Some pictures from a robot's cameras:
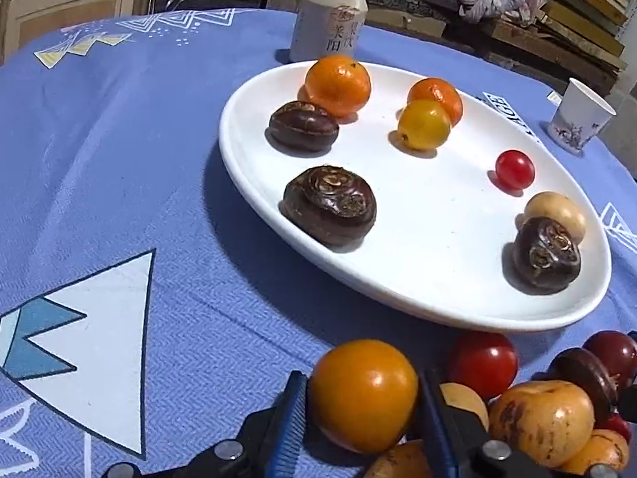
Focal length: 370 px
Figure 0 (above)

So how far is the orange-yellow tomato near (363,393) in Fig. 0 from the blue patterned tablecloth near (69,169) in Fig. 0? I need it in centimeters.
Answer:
21.7
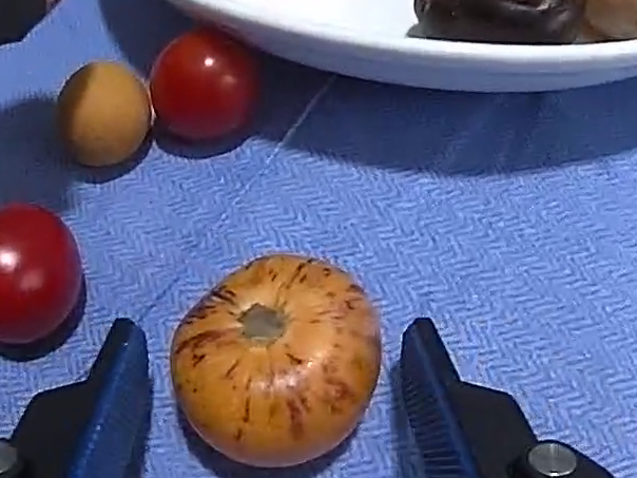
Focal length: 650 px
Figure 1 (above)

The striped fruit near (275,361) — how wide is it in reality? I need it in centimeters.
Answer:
4.0
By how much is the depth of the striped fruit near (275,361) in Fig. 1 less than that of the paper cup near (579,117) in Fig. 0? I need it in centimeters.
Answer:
25.0
